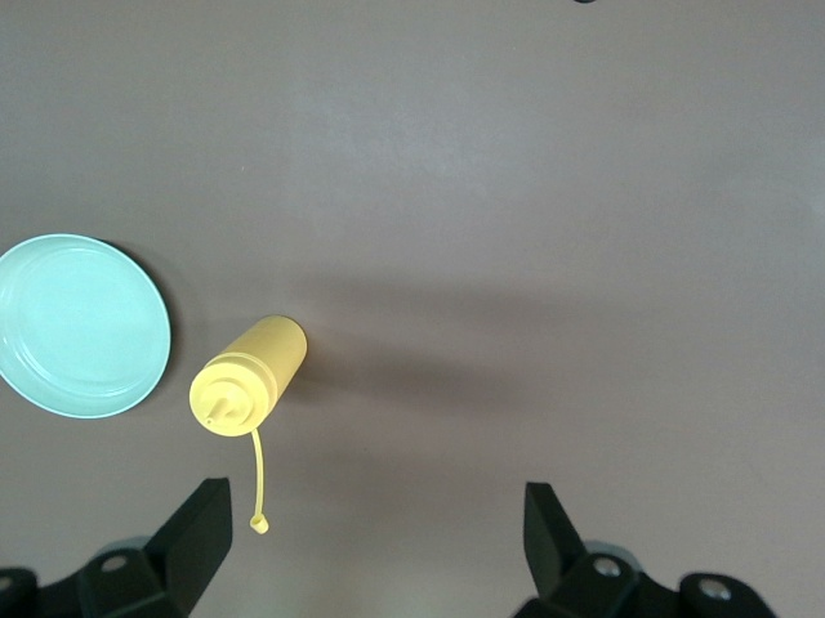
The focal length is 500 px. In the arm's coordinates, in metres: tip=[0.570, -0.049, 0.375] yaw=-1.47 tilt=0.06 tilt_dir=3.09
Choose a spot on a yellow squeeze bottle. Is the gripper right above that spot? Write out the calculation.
Yellow squeeze bottle: pixel (239, 386)
Spot straight below the gripper: (405, 304)
Error right in the image: about -0.124 m
Error up in the image: about -0.036 m
Image right, in the arm's axes = (cos(yaw), sin(yaw)) = (cos(-1.47), sin(-1.47)) = (0.101, -0.995)
Image up, in the arm's axes = (-sin(yaw), cos(yaw)) = (0.995, 0.101)
Move = error right * image right + error up * image up = -0.124 * (0.101, -0.995) + (-0.036) * (0.995, 0.101) = (-0.048, 0.120) m
Target = tip + move = (0.570, -0.049) + (-0.048, 0.120) = (0.522, 0.071) m
Length of the move = sqrt((-0.048)^2 + 0.120^2) = 0.129 m
Lined up (within 0.02 m)? 0.129 >= 0.02, so no
